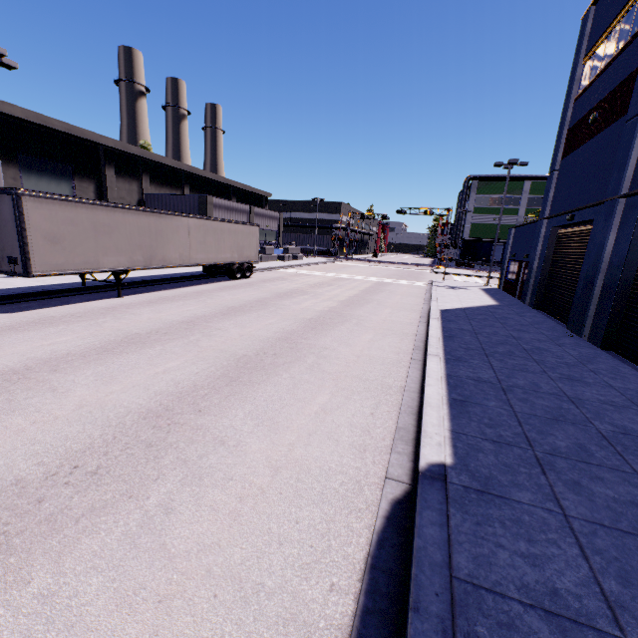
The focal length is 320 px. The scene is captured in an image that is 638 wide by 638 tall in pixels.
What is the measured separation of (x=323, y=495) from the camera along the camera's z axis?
155 inches

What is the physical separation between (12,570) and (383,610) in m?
3.30

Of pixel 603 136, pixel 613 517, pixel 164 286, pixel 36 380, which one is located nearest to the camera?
pixel 613 517

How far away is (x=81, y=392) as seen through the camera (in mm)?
6008

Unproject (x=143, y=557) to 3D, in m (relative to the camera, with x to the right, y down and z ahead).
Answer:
(-1.68, 2.29, 3.05)

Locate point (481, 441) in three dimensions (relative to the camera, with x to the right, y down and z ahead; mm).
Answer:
(2487, 1863, 4867)

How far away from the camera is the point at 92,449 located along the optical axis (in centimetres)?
450

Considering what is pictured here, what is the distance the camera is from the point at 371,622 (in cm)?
260

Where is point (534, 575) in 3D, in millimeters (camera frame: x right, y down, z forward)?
(1941, 2309, 2869)

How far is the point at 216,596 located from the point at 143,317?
10490mm

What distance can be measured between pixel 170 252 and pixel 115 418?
13019 mm

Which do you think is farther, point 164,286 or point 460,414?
point 164,286

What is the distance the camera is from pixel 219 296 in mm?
16281

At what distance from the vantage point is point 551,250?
17281mm

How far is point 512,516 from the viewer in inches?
138

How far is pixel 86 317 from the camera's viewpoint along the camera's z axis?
430 inches

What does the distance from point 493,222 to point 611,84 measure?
47.7m

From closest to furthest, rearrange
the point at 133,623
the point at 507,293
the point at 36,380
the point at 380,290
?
the point at 133,623
the point at 36,380
the point at 380,290
the point at 507,293

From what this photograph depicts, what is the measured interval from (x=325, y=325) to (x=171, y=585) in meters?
9.59

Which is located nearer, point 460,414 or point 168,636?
point 168,636

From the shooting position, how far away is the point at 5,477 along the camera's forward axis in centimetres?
390

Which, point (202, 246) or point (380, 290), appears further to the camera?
point (380, 290)

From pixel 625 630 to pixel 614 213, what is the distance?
41.7 feet
